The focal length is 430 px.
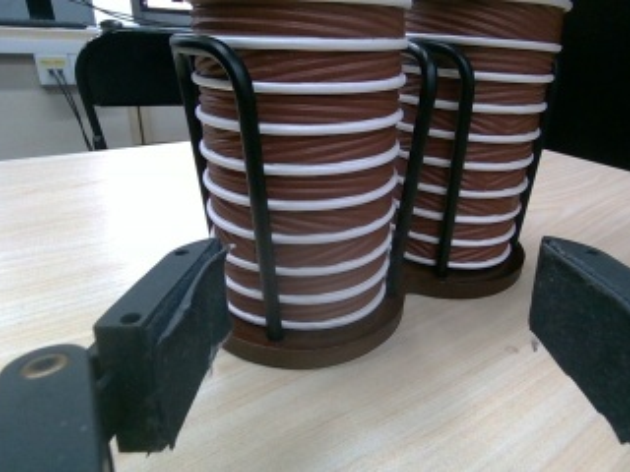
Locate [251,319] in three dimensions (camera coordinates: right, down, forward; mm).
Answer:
(-28, 37, 192)

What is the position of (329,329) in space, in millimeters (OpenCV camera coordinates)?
(7, 42, 191)

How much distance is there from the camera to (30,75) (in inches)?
52.01

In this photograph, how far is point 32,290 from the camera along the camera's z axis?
23.6 cm

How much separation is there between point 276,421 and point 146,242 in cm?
17.2

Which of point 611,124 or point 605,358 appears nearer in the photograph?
point 605,358

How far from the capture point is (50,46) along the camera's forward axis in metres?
1.287

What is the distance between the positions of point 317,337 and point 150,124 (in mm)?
1555

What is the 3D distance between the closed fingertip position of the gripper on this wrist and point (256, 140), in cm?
6.3

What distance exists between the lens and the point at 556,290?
89 millimetres

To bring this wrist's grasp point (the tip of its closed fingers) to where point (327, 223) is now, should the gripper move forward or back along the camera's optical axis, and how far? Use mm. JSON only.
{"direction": "forward", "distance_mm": 55}

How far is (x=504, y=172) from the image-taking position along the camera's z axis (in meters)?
0.215

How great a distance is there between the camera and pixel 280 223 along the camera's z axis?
16.6cm

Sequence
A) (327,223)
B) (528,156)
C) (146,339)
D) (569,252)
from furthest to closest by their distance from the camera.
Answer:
1. (528,156)
2. (327,223)
3. (569,252)
4. (146,339)

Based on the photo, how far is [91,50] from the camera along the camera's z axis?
0.915 metres

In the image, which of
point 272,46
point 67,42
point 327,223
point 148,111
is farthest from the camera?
point 148,111

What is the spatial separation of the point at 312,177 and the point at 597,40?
0.867 m

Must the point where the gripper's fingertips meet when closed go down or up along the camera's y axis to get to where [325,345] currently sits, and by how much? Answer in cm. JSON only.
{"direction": "down", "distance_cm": 3.9}

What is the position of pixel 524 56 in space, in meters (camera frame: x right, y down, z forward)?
(0.098, -0.084, 0.193)

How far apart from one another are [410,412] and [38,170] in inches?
16.22

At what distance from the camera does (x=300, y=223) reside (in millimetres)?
166

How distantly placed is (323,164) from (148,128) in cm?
156.5

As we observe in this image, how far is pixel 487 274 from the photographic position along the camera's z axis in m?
0.237

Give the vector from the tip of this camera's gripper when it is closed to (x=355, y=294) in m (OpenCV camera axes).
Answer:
(0.002, 0.018, 0.075)

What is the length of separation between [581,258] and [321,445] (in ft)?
0.362

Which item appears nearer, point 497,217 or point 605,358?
point 605,358

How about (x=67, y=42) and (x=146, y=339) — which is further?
(x=67, y=42)
